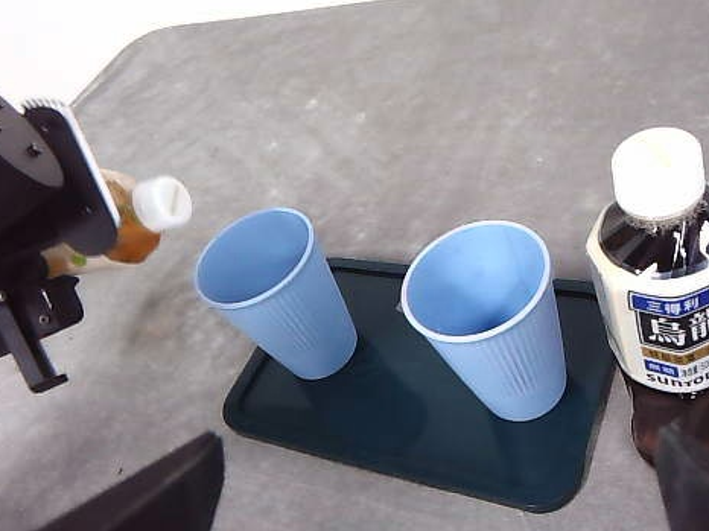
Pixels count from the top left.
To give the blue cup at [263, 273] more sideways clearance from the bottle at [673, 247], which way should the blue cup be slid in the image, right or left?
left
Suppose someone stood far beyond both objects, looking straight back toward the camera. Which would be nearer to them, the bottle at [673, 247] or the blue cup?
the blue cup
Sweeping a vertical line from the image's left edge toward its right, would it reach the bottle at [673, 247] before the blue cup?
no
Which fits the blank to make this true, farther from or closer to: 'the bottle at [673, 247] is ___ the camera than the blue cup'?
closer to
